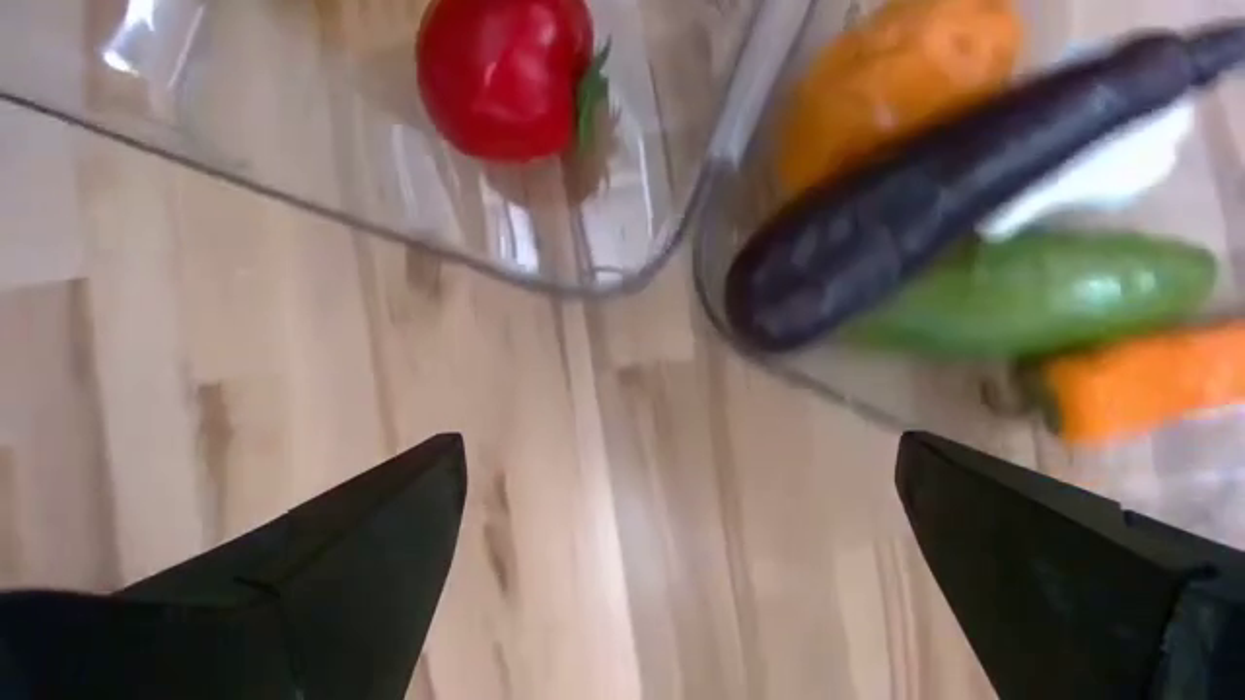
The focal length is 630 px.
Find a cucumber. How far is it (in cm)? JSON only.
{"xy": [1047, 292], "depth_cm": 22.0}
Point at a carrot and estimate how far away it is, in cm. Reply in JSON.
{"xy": [1135, 385], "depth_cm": 22.4}
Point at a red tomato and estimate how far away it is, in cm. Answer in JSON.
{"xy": [502, 49], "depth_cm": 21.6}
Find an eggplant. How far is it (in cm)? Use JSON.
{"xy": [862, 232], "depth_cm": 18.8}
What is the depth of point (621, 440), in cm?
26.9
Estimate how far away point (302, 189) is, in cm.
27.9
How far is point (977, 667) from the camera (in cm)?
25.8
